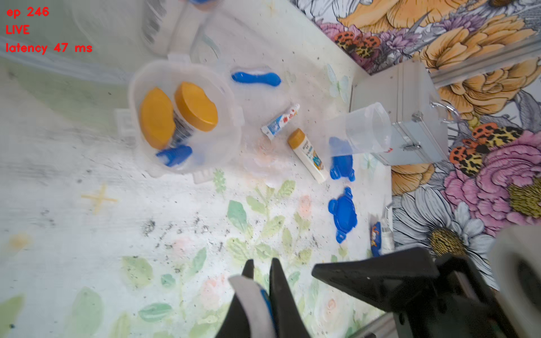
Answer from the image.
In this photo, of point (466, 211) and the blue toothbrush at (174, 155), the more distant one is point (466, 211).
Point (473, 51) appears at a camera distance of 561 mm.
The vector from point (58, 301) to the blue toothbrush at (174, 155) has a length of 181 mm.
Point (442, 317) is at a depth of 131 mm.
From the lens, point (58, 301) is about 183 mm away.
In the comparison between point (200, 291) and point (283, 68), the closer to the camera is point (200, 291).
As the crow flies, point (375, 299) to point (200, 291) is 216 mm.
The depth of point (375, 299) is 166 mm.
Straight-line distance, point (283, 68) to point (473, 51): 614 mm.
